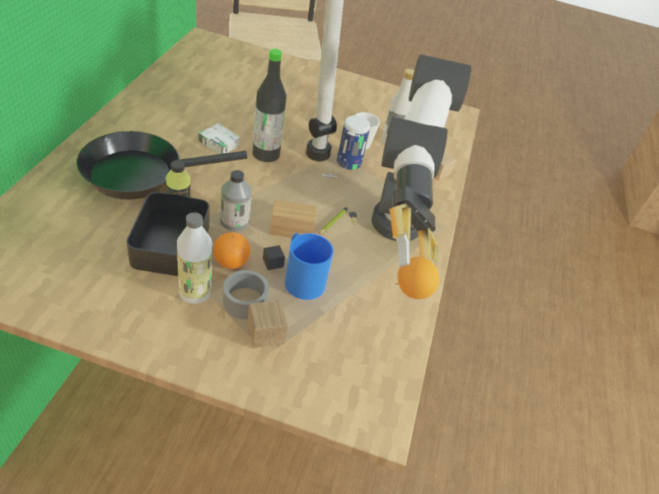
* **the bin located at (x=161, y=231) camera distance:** 1.3 m
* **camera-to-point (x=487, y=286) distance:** 2.5 m
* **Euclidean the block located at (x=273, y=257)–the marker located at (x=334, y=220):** 0.2 m
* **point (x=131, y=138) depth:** 1.5 m
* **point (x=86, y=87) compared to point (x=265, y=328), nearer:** point (x=265, y=328)
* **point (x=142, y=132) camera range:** 1.5 m
